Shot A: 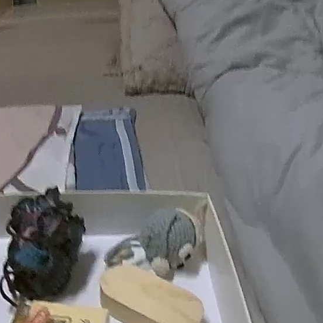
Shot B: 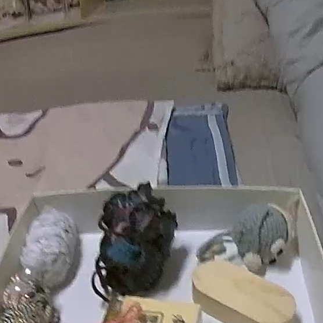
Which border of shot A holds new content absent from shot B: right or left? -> Right
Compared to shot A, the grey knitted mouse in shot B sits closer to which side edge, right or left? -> Right
